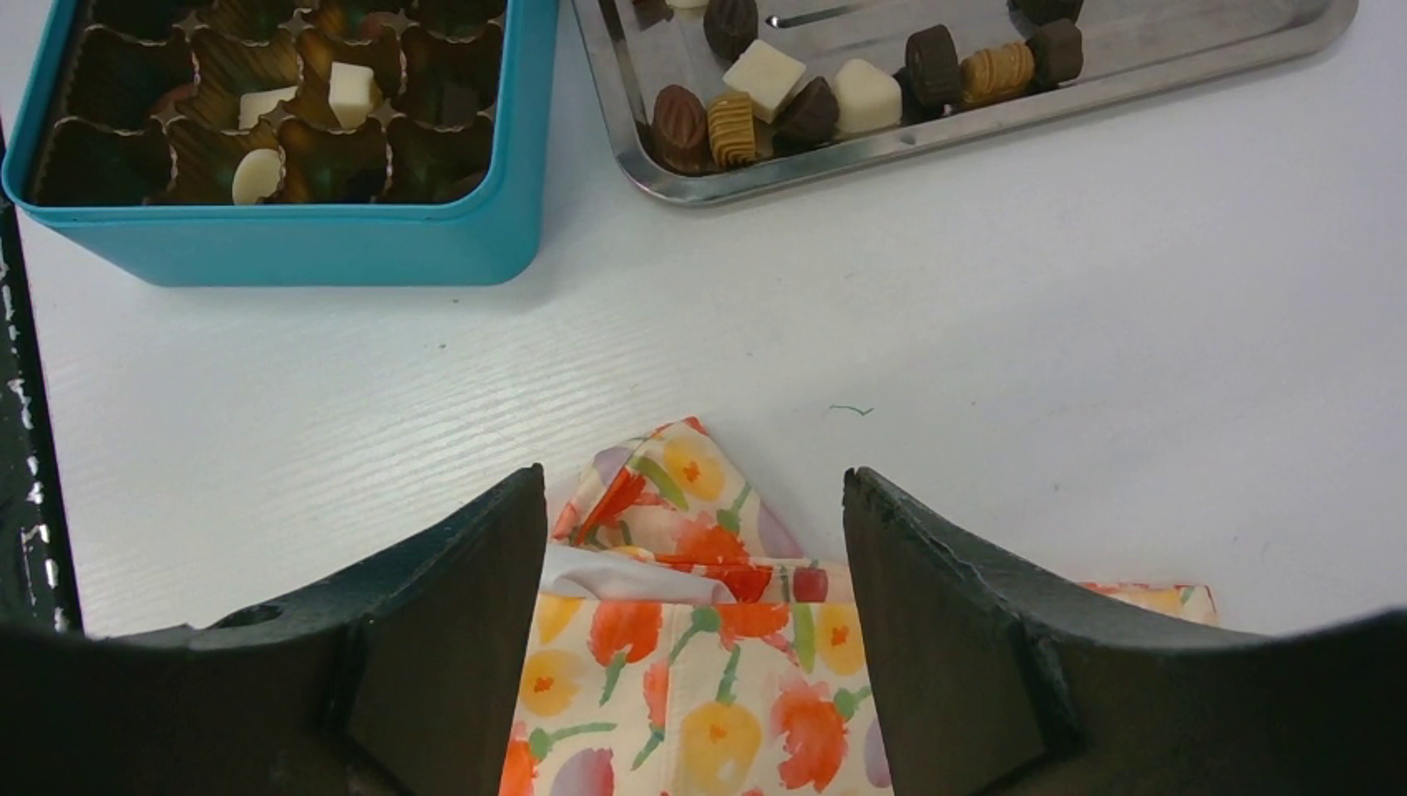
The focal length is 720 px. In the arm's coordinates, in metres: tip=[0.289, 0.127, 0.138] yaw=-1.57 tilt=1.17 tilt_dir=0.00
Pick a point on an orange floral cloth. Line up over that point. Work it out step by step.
Orange floral cloth: at (714, 698)
Spot straight below the gripper: (694, 536)
Gap right in the image ≈ 0.007 m
Gap up in the image ≈ -0.055 m
Image right, in the arm's axes = (cos(yaw), sin(yaw)) = (cos(-1.57), sin(-1.57)) = (0.001, -1.000)
Image up, in the arm's axes = (-sin(yaw), cos(yaw)) = (1.000, 0.001)
Move = gap right × image right + gap up × image up = 0.007 × (0.001, -1.000) + (-0.055) × (1.000, 0.001) = (-0.055, -0.007) m
Goal = tip + move = (0.289, 0.127) + (-0.055, -0.007) = (0.234, 0.120) m
Distance to move = √((-0.055)² + (-0.007)²) = 0.055 m
Lined up already (within 0.02 m)? 0.055 ≥ 0.02, so no
